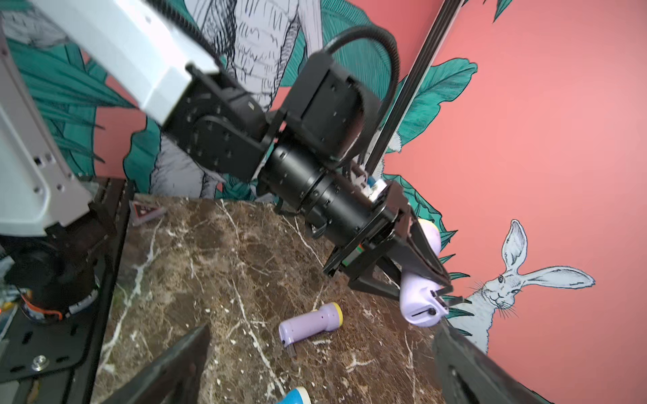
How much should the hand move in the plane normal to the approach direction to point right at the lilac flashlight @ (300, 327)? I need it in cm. 3.8 to the left, 26.5 down
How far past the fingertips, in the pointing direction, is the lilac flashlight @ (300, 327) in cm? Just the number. 20.6
